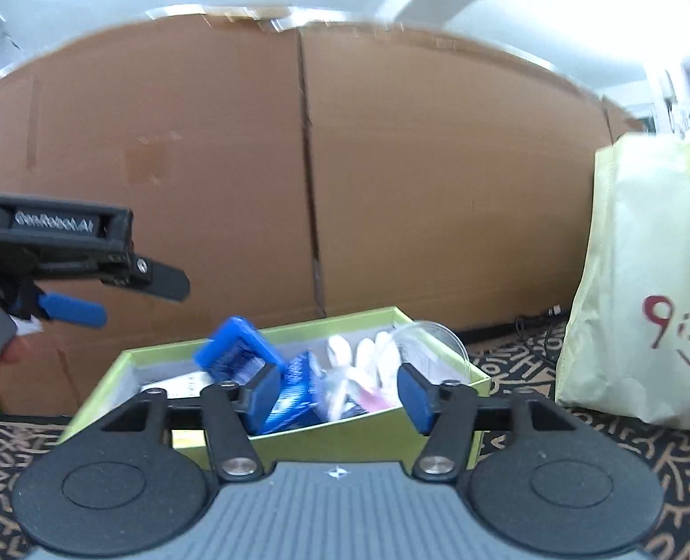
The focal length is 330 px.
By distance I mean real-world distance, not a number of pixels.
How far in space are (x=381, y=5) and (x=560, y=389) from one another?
114.2 centimetres

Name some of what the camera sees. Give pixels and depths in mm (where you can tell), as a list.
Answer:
- tall cardboard wall [386, 187]: 386 mm
- clear plastic cup [431, 344]
- patterned mat [674, 477]
- pale cloth bag [632, 277]
- green box [341, 438]: 173 mm

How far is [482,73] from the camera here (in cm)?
39.9

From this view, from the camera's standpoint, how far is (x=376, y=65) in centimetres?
35.5

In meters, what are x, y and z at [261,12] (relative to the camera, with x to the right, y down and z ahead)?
(-0.100, -0.332, 0.300)

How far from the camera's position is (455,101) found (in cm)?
39.2

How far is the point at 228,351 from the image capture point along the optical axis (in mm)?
244

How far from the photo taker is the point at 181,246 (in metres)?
0.330

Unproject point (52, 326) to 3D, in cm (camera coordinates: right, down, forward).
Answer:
(-36.3, 5.6, 28.8)

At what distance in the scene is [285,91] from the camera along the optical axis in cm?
33.1

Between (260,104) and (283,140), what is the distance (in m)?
0.051

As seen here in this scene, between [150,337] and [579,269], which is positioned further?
[579,269]

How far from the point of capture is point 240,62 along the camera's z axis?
0.308 m

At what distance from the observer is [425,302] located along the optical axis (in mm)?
431

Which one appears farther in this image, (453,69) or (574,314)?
(453,69)

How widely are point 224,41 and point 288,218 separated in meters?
0.236

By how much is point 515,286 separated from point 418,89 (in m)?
0.327

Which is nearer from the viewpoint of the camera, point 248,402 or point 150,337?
point 248,402
